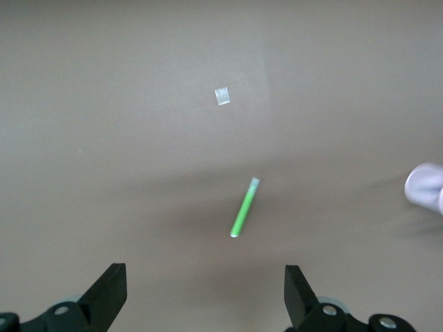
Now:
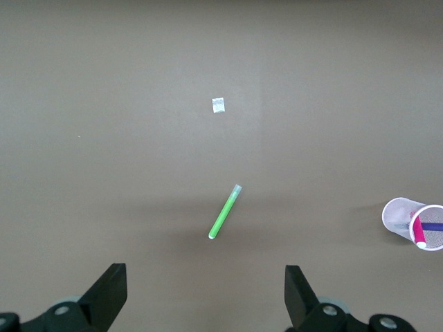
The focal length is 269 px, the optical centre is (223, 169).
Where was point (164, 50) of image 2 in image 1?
[155, 43]
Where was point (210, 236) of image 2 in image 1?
[233, 235]
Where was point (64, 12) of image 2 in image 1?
[37, 16]
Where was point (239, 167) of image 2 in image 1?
[253, 159]
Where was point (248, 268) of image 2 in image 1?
[274, 259]
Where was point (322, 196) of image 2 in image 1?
[344, 177]
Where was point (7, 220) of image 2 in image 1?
[22, 246]
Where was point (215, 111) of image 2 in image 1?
[220, 102]
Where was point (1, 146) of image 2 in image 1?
[1, 171]
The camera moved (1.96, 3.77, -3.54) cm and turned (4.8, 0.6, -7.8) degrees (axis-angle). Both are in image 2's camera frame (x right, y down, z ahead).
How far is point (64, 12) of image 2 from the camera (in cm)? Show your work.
In image 1: (37, 16)
Lens distortion: small
Corrected for the turn = (37, 16) rotated by (-4.8, -0.6, 7.8) degrees = (62, 21)
Parallax in y = 21 - 12 = 9 px, too small to triangulate
Estimated depth ≈ 53.7 cm
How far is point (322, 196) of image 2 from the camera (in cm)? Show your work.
In image 1: (344, 177)
Lens distortion: small
Corrected for the turn = (344, 177) rotated by (-4.8, -0.6, 7.8) degrees = (338, 216)
Parallax in y = 216 - 196 = 20 px
Pixels from centre = 216 - 169 = 47 px
Depth = (focal length · move down - pixels from centre · move ahead) / parallax = (269 · 3.77 - 47 · (-3.54)) / 20 = (1014.13 - (-166.38)) / 20 = 1180.51 / 20 = 59.0 cm
